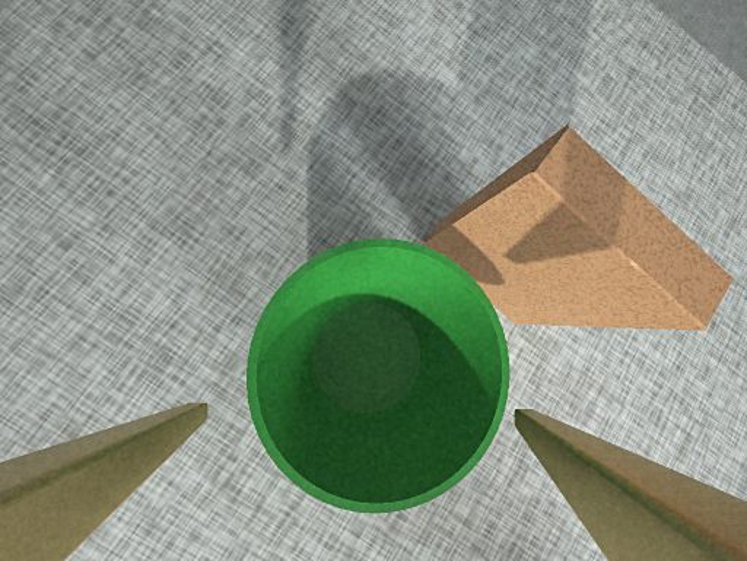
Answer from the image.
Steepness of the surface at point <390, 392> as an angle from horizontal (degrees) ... 0
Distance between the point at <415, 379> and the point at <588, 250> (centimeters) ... 11.6
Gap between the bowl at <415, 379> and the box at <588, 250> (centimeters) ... 1.7
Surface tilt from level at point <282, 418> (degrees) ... 68
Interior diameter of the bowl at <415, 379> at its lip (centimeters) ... 10.6
